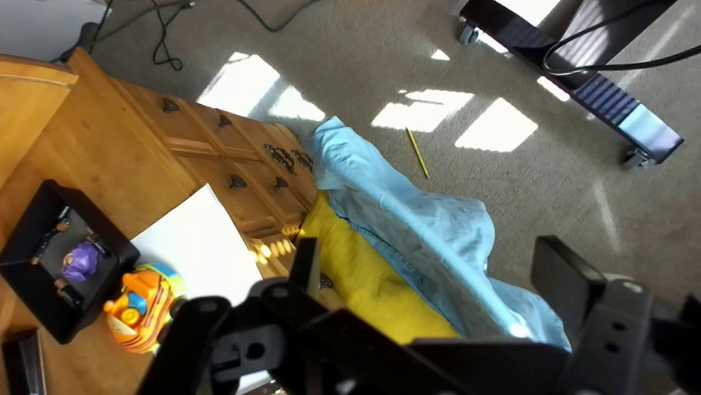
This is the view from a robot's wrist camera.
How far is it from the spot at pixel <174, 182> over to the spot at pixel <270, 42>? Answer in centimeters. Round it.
Best guess: 93 centimeters.
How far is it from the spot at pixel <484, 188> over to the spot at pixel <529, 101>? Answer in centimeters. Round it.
Best guess: 27 centimeters.
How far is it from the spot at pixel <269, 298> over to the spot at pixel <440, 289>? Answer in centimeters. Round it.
Best guess: 52 centimeters.
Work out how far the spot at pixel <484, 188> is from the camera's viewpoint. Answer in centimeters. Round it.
That's 116 centimeters.
